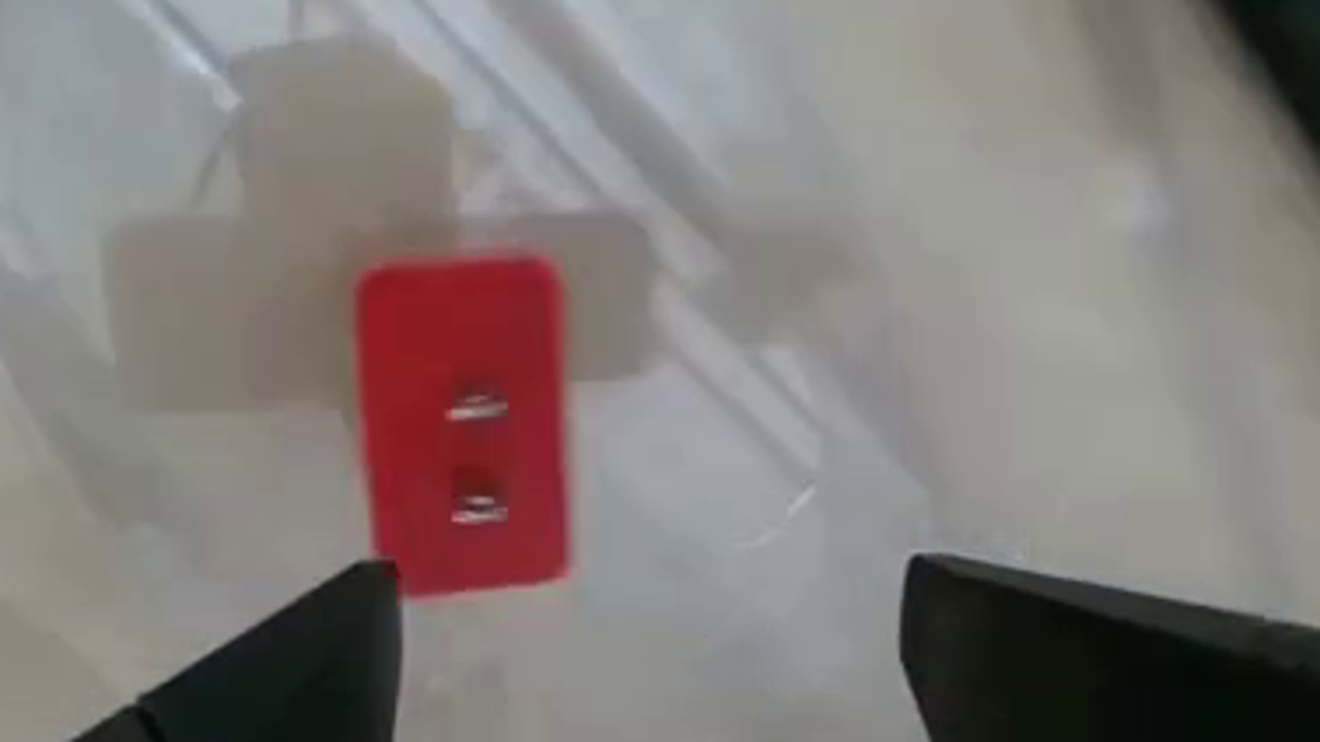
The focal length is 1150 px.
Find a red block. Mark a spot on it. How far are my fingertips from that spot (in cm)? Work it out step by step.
Where the fingertips would meet: pixel (670, 618), depth ~ 10.9 cm
Red block: pixel (463, 425), depth ~ 15.3 cm
Ahead = object depth - fingertip depth = 15.3 - 10.9 = 4.4 cm
Right of the fingertips ~ -2.3 cm
Down from the fingertips ~ -1.8 cm
Total distance = sqrt(ahead**2 + right**2 + down**2) = sqrt(4.4**2 + (-2.3)**2 + (-1.8)**2) = 5.3 cm
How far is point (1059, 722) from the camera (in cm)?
8.1
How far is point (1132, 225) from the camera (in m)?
0.226
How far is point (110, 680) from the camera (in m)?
0.213
